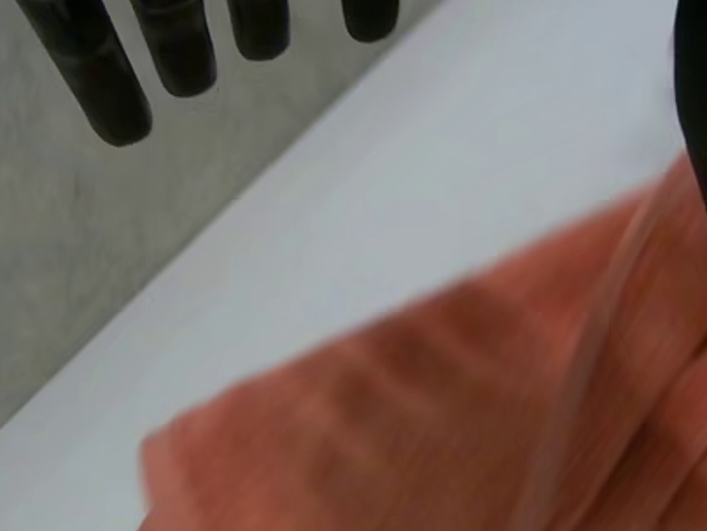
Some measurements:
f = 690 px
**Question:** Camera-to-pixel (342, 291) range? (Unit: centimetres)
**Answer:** 38.4 cm.

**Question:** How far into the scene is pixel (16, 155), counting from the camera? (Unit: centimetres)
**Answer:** 57.7 cm.

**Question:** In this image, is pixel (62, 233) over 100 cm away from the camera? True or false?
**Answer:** False.

